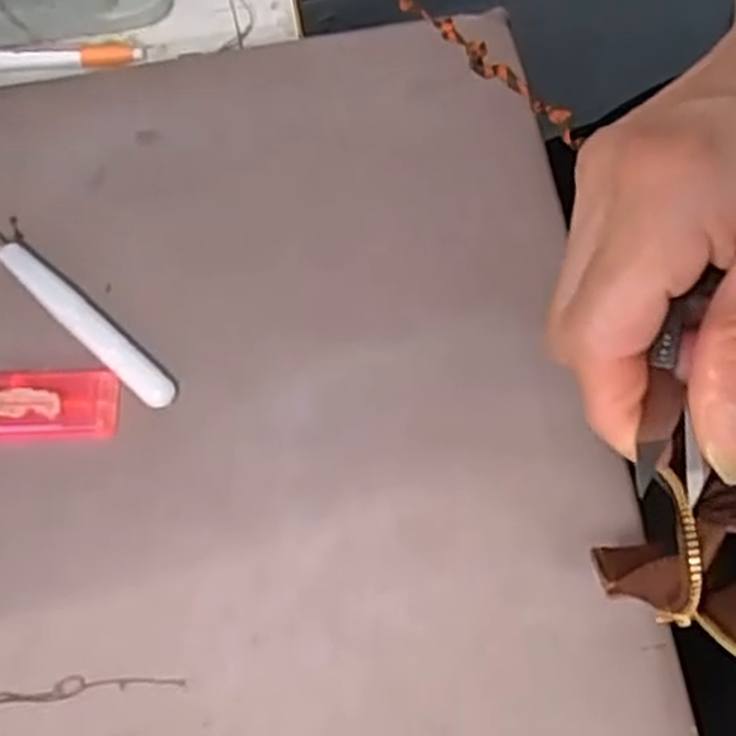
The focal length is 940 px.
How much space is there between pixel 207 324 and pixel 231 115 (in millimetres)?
81

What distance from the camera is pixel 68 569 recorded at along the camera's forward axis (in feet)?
1.112

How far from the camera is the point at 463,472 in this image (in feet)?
1.087

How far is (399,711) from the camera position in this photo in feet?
1.049

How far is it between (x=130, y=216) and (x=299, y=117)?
72mm

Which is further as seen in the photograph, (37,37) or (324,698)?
(37,37)

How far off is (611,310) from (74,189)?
22.6 cm

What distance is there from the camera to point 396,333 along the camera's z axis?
1.128ft

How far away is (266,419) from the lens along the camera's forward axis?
34.4 cm

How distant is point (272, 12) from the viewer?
1.276ft

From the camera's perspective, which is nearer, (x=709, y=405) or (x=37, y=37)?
(x=709, y=405)

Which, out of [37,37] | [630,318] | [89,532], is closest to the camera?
[630,318]

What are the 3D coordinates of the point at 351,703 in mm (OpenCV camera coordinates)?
(-3, 105, 322)

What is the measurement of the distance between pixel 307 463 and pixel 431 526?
0.048 metres

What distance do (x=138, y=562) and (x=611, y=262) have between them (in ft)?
0.649

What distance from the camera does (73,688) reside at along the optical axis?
0.331m

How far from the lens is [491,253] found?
0.341 m

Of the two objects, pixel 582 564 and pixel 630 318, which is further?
pixel 582 564

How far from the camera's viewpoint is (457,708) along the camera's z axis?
0.317 meters

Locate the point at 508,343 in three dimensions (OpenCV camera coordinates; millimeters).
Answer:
(50, -9, 333)

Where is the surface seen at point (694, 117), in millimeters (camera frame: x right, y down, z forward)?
(77, -59, 211)

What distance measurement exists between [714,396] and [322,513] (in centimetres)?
15.6

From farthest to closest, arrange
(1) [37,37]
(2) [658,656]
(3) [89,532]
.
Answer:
(1) [37,37] → (3) [89,532] → (2) [658,656]
